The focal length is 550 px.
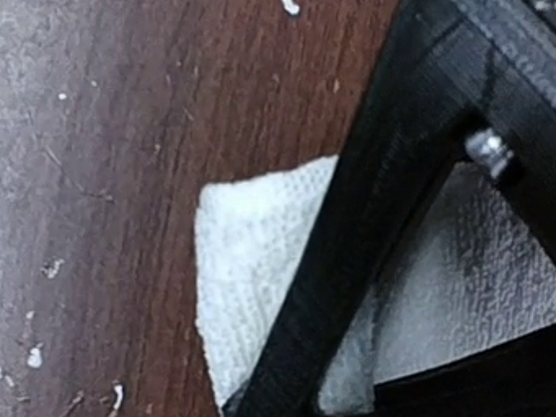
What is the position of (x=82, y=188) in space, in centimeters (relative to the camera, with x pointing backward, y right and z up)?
(-10.2, -3.7, 0.4)

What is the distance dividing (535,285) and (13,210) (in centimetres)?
11.0

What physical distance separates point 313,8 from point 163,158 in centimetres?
4.3

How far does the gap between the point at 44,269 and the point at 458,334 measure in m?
0.09

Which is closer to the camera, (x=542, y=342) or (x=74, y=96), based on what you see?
(x=542, y=342)

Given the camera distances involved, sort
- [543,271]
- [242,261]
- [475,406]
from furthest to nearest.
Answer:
[543,271]
[242,261]
[475,406]

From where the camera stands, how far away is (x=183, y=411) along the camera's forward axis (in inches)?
4.13

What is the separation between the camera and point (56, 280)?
101 millimetres

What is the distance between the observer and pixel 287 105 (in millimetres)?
109

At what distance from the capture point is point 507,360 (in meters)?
0.07

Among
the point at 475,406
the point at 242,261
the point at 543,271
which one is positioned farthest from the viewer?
the point at 543,271

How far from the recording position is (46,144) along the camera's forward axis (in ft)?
0.33

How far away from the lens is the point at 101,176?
10.2 centimetres

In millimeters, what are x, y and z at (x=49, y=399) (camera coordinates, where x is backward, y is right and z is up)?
(-100, -47, -37)

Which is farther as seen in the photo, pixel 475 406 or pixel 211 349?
pixel 211 349

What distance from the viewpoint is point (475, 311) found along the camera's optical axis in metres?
0.11

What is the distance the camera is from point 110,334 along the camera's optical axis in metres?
0.10

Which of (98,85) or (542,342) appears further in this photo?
(98,85)

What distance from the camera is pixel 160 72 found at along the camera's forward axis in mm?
104

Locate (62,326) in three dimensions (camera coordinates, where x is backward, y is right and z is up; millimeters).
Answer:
(-101, -42, -22)

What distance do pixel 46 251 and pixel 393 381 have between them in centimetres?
6.9

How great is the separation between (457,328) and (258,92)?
2.53 inches
